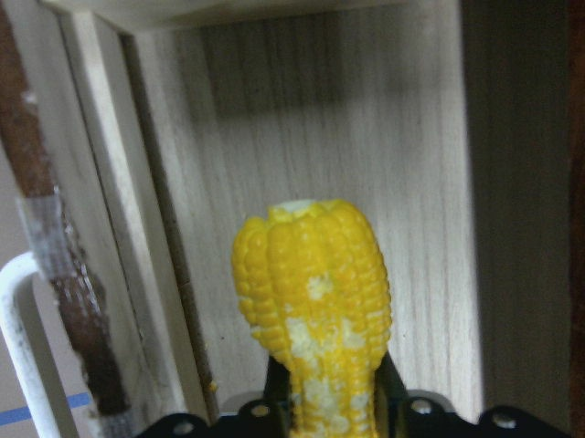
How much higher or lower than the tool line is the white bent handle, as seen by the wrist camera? 25 millimeters up
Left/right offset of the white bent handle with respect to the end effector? 104 millimeters left
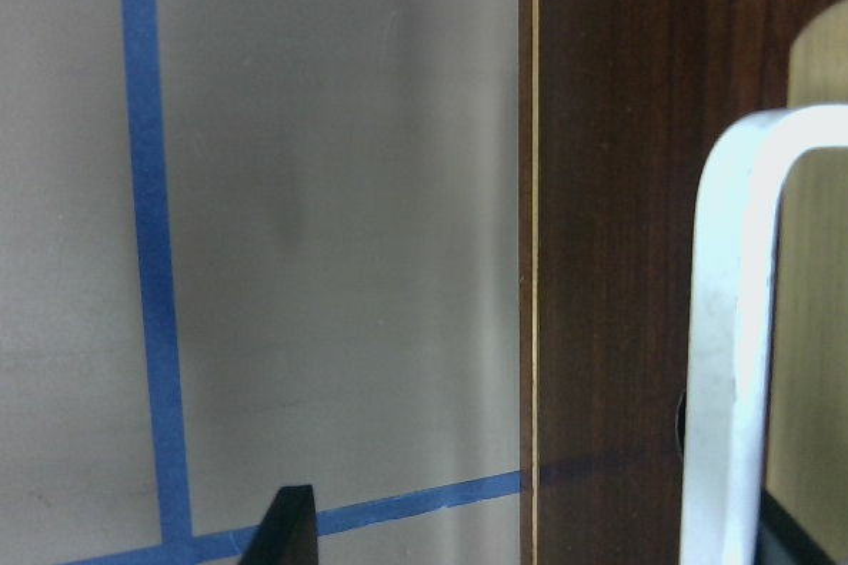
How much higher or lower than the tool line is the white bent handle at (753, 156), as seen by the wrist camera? 80 millimeters up
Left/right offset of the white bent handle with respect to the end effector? 39 millimeters right
